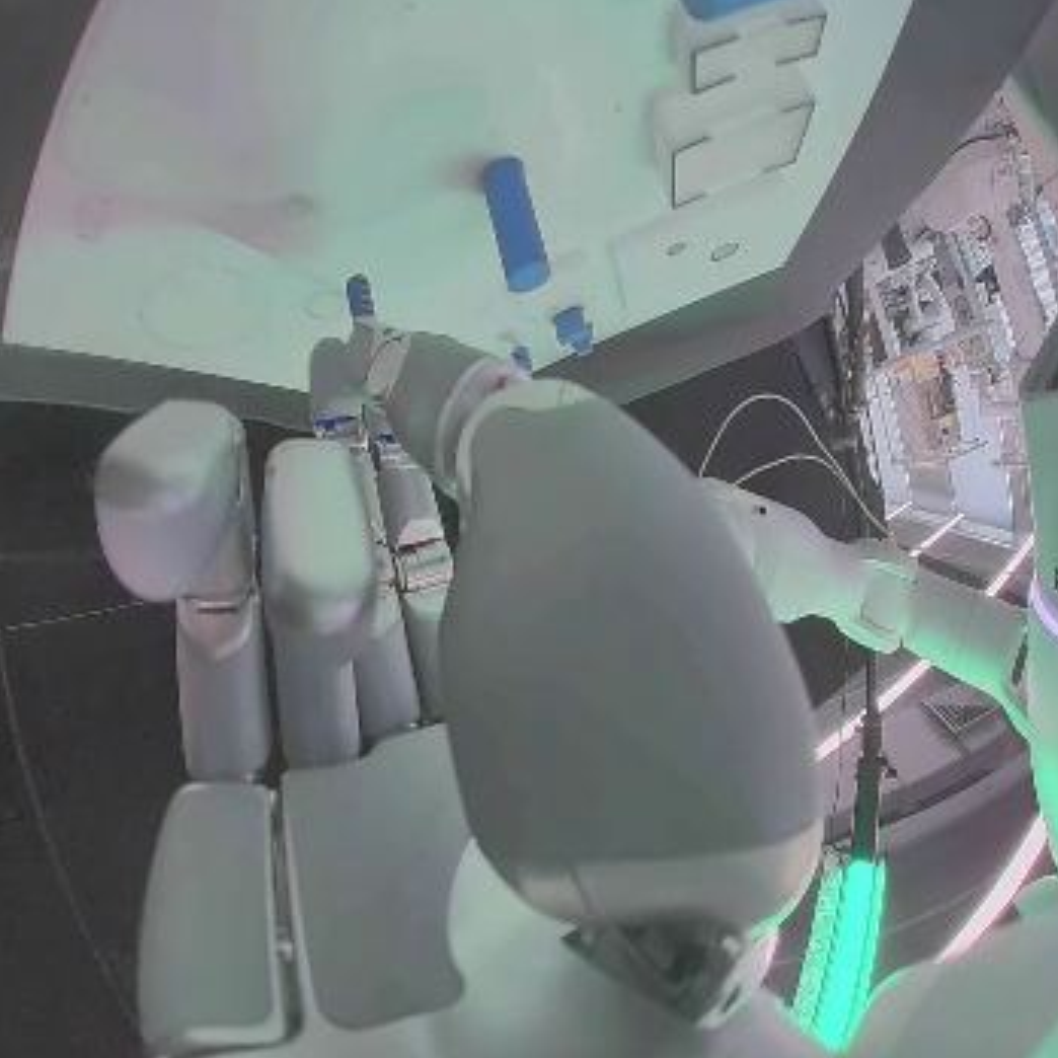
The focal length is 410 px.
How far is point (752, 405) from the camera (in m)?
0.67
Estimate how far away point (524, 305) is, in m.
0.26
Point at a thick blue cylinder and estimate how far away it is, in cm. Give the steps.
Pixel: (509, 205)
Edges: (499, 159), (531, 289)
Span in pixels = √((531 - 499)² + (289 - 159)²) = 134 px
Real span ≈ 4.4 cm
Depth = focal length × real span / span in pixels = 410 × 4.4 / 134 = 13.5 cm
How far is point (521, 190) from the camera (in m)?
0.13
